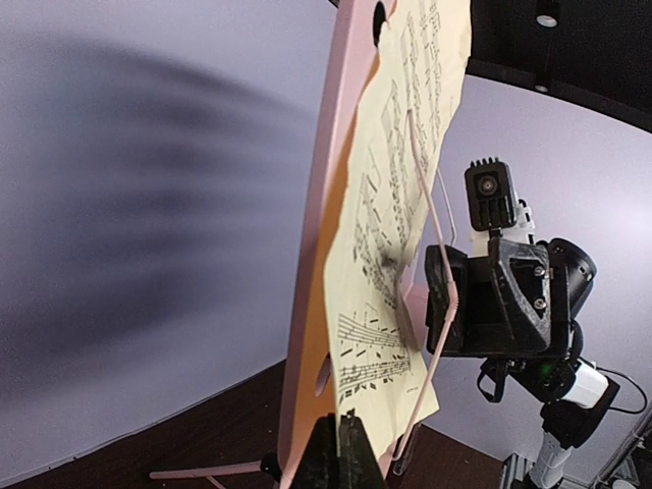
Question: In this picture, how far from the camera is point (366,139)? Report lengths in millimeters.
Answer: Maybe 102 millimeters.

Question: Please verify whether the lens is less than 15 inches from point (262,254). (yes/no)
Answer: no

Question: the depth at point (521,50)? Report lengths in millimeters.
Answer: Looks like 2651 millimeters.

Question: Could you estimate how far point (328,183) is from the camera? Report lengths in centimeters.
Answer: About 8.5 centimeters from the camera.

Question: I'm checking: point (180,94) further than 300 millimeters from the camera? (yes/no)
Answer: yes

